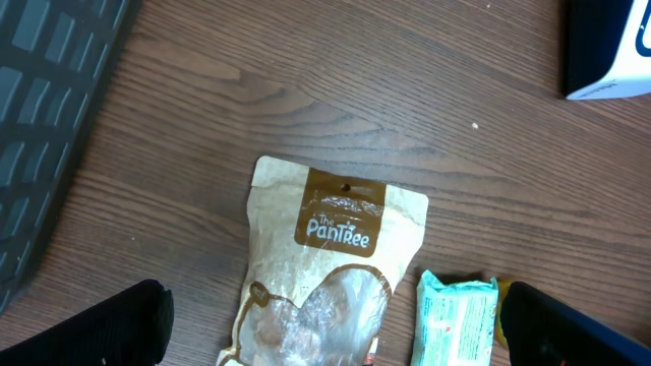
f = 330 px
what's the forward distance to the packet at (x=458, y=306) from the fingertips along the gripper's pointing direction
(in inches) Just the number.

5.6

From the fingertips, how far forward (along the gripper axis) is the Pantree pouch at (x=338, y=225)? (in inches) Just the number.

6.2

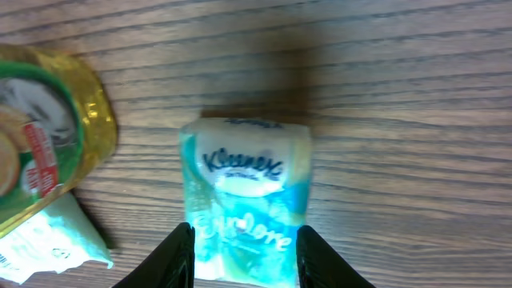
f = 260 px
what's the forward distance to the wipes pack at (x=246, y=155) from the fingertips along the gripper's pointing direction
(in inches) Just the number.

0.5

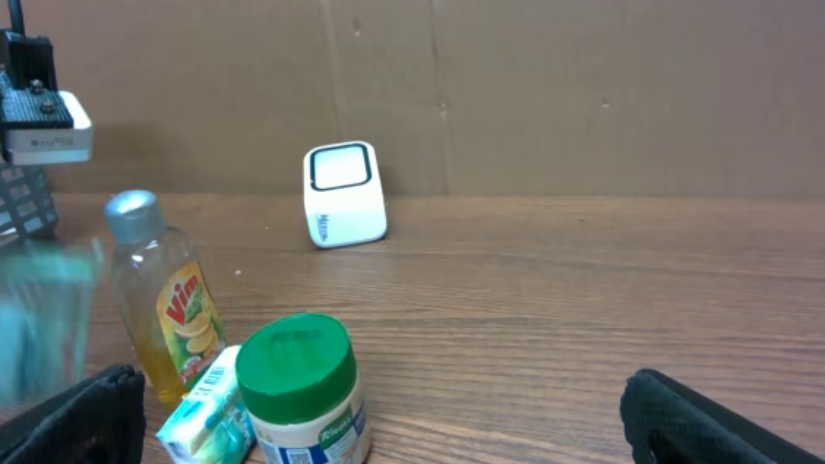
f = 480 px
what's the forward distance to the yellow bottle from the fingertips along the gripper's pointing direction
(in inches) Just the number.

7.3

